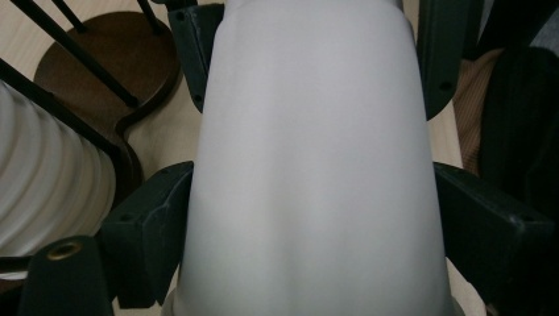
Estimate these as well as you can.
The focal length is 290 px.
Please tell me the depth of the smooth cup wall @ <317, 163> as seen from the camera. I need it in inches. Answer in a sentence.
From where the picture was taken, the smooth cup wall @ <317, 163> is about 2.2 inches away.
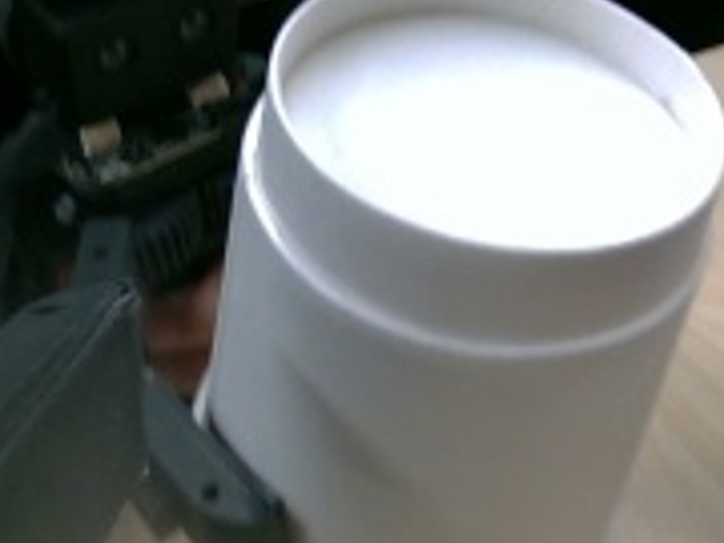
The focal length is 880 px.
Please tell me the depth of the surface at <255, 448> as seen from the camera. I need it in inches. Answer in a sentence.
From where the picture was taken, the surface at <255, 448> is about 5.2 inches away.
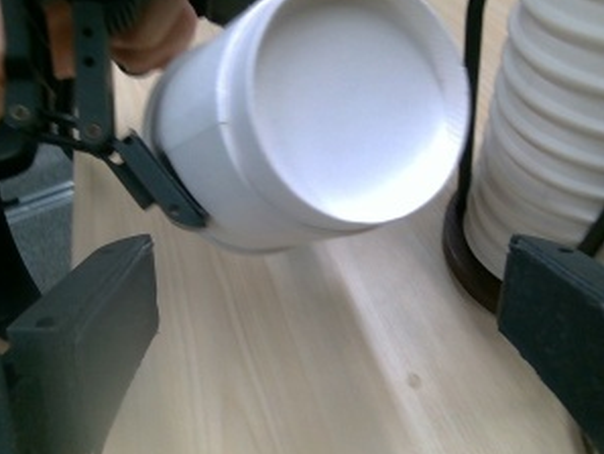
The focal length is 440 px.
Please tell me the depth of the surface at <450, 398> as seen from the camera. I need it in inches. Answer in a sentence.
From where the picture was taken, the surface at <450, 398> is about 7.3 inches away.
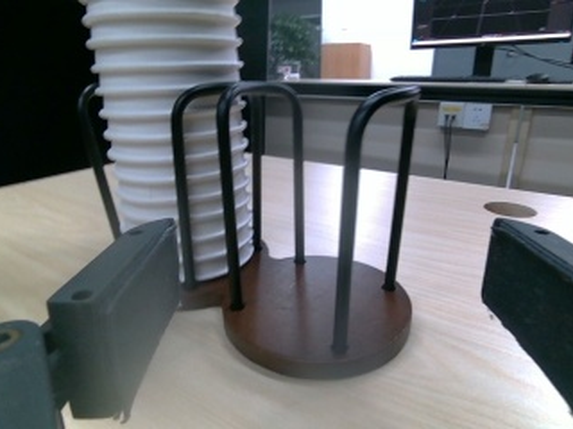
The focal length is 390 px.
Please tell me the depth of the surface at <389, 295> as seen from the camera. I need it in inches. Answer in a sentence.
From where the picture was taken, the surface at <389, 295> is about 8.8 inches away.
